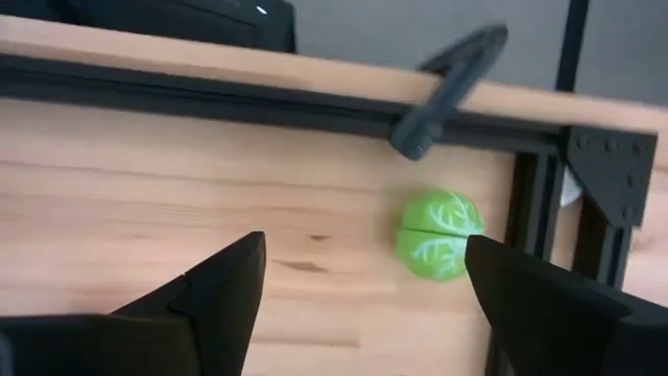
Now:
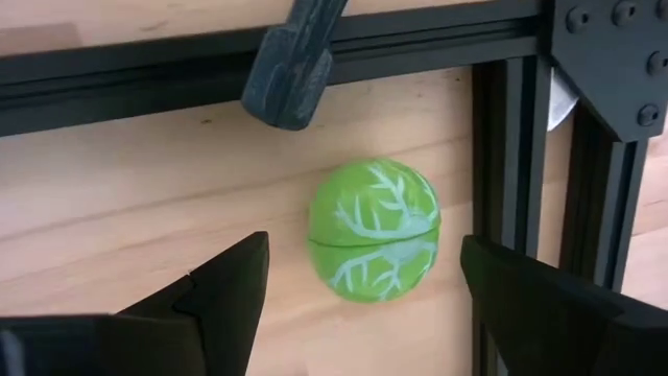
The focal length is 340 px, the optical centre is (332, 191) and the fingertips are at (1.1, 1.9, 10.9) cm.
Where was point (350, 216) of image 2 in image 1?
[435, 213]
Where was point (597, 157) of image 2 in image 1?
[593, 233]
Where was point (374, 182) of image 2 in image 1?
[452, 199]
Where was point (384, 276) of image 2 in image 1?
[448, 255]
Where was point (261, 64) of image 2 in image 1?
[408, 120]
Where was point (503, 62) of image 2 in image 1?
[536, 154]
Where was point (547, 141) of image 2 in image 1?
[560, 216]
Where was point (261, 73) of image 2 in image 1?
[407, 125]
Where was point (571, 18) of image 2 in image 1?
[580, 139]
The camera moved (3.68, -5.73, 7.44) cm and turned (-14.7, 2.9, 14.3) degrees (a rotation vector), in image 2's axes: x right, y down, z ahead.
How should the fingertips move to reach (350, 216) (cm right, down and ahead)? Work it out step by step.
Same point in image 1: (435, 213)
Lens distortion: small
Corrected for the turn = (435, 213) rotated by (14.7, -2.9, -14.3) degrees = (410, 102)
Parallax in y = 102 - 216 = -114 px
Pixels from centre = 102 - 191 = -89 px
Depth = (focal length × move down - pixels from centre × move ahead) / parallax = (340 × (-5.73) - (-89) × 7.44) / (-114) = (-1948.2 - (-662.16)) / (-114) = -1286.04 / (-114) = 11.3 cm
Right of the camera = (x - centre x) × depth / focal length = (350 - 332) × 11.3 / 340 = 0.6 cm
Down from the camera = (y - centre y) × depth / focal length = (216 - 191) × 11.3 / 340 = 0.8 cm
From the fingertips = (right, down, depth) - fingertips = (0.6, 0.8, 11.3) - (1.1, 1.9, 10.9) = (-0.5, -1.1, 0.4) cm
If I closed now, would that point be between the fingertips? maybe
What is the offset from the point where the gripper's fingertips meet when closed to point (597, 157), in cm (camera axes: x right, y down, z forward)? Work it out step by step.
Same point in image 1: (593, 233)
Lens distortion: small
Corrected for the turn = (593, 233) rotated by (14.7, -2.9, -14.3) degrees = (564, 83)
Parallax in y = 83 - 157 = -74 px
Pixels from centre = 83 - 191 = -108 px
Depth = (focal length × move down - pixels from centre × move ahead) / parallax = (340 × (-5.73) - (-108) × 7.44) / (-74) = (-1948.2 - (-803.52)) / (-74) = -1144.68 / (-74) = 15.5 cm
Right of the camera = (x - centre x) × depth / focal length = (597 - 332) × 15.5 / 340 = 12.1 cm
Down from the camera = (y - centre y) × depth / focal length = (157 - 191) × 15.5 / 340 = -1.6 cm
From the fingertips = (right, down, depth) - fingertips = (12.1, -1.6, 15.5) - (1.1, 1.9, 10.9) = (11.0, -3.5, 4.6) cm
If I closed now, would that point be between the fingertips? no
